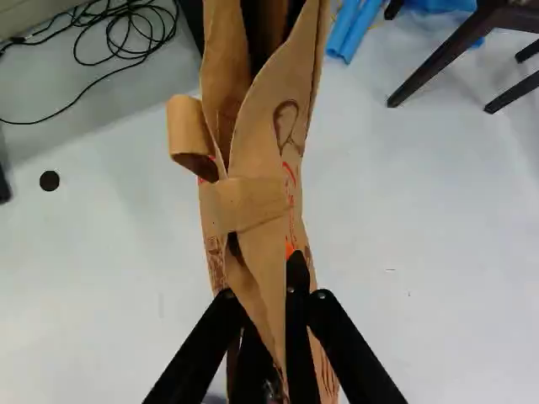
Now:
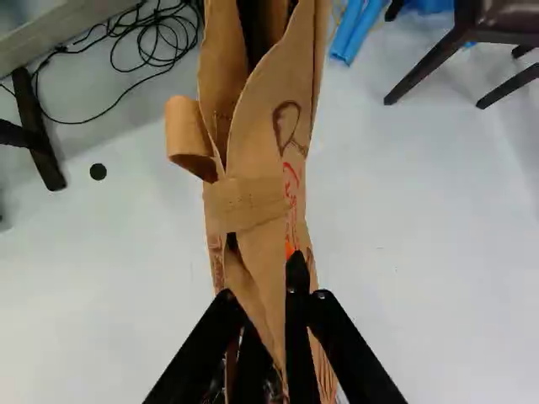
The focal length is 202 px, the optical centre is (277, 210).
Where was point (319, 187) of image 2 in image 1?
[317, 199]
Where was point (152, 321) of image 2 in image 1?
[111, 367]
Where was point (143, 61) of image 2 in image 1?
[111, 53]
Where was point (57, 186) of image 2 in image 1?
[0, 198]
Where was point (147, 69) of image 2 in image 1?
[115, 62]
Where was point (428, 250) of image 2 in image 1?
[442, 271]
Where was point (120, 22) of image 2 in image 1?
[87, 11]
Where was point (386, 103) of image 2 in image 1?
[388, 105]
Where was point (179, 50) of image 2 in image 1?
[154, 41]
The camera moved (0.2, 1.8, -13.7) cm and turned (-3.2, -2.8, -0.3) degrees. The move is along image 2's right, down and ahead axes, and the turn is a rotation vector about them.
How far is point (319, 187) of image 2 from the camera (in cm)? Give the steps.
In image 1: (317, 199)
Lens distortion: small
With the camera's turn undone = (317, 199) rotated by (3.2, 2.8, 0.3) degrees = (328, 188)
Shift in x = 328 - 319 = 9 px, too small to triangulate
Depth ~ 86.6 cm
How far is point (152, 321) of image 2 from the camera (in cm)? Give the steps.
In image 1: (111, 367)
Lens distortion: too large to triangulate
Depth ~ 86.5 cm
